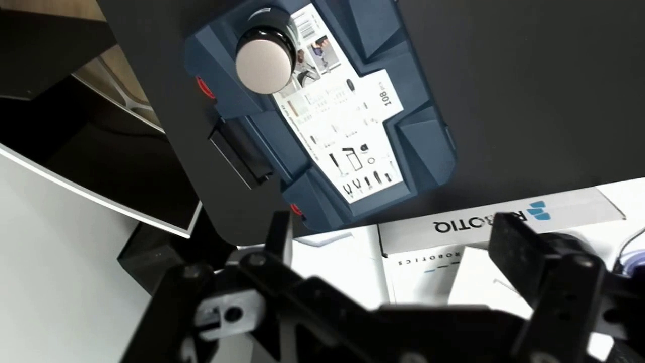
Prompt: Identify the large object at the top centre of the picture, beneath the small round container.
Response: It is a dark blue plastic case with red markings.

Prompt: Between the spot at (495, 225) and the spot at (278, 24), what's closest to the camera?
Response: spot at (495, 225)

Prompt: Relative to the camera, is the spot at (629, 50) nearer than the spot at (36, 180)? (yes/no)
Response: Yes

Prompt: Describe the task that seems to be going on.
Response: Possibly picking up or placing a small container.

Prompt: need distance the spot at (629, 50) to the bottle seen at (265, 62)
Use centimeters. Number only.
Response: 55.9

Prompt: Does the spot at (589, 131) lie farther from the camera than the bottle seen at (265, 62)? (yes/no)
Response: Yes

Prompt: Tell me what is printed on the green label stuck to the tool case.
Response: The label is white, not green; it shows pictures of tools.

